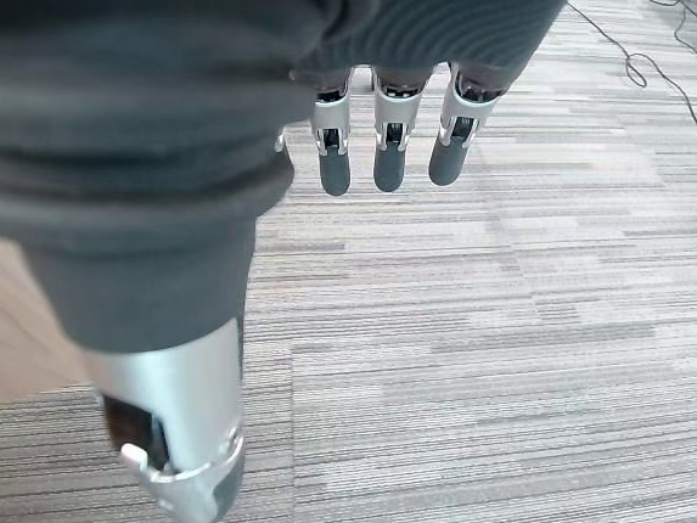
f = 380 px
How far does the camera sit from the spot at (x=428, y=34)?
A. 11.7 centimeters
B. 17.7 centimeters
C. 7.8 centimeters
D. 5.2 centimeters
C
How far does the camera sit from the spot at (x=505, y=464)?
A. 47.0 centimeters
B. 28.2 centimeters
A
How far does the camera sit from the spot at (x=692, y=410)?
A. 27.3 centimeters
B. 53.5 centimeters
B
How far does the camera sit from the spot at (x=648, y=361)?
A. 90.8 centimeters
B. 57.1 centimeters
B
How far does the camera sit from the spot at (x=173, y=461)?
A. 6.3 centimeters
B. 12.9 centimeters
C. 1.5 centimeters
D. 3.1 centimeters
A
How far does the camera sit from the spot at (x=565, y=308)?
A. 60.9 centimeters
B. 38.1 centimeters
A
